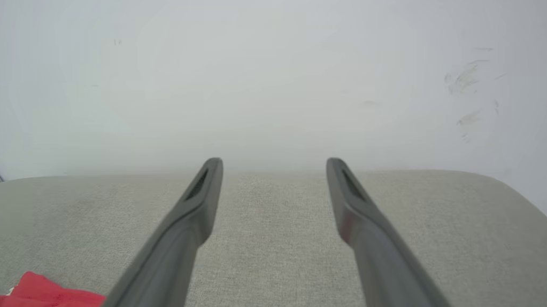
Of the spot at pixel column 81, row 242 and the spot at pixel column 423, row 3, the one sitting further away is the spot at pixel column 423, row 3.
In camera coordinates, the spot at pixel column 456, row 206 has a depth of 354 mm.
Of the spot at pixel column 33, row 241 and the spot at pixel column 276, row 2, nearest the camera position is the spot at pixel column 33, row 241.
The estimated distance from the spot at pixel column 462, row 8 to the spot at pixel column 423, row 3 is 72 mm.
